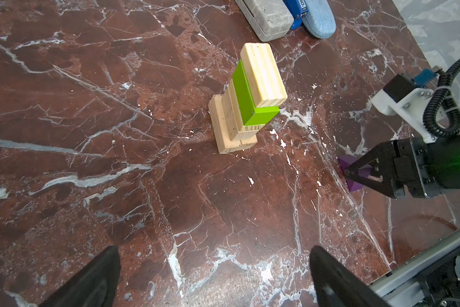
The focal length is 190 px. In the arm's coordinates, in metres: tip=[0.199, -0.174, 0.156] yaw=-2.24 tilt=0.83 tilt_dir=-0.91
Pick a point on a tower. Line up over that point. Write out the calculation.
Tower: pixel (248, 100)
Going straight down, the gripper lands at: (183, 237)
Gap right in the image ≈ 0.049 m
Gap up in the image ≈ 0.125 m
Image right, in the arm's axes = (cos(yaw), sin(yaw)) = (cos(-2.24), sin(-2.24)) = (-0.620, -0.784)
Image up, in the arm's axes = (-sin(yaw), cos(yaw)) = (0.784, -0.620)
Move = gap right × image right + gap up × image up = 0.049 × (-0.620, -0.784) + 0.125 × (0.784, -0.620) = (0.068, -0.116) m
Target = tip + move = (0.199, -0.174) + (0.068, -0.116) = (0.267, -0.290) m
Length of the move = √(0.068² + (-0.116)²) = 0.134 m
Already lined up (within 0.02 m)? 0.134 ≥ 0.02, so no
